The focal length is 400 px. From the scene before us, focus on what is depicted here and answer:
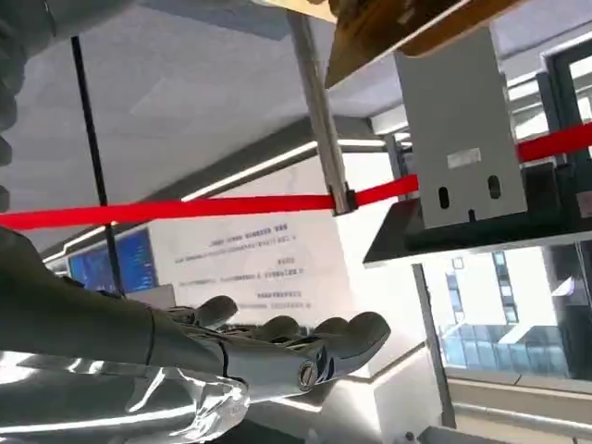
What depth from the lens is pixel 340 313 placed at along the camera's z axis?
3.22m

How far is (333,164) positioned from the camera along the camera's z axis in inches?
51.74

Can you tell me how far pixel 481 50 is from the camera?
0.85m

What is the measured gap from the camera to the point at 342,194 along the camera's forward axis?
51.64 inches
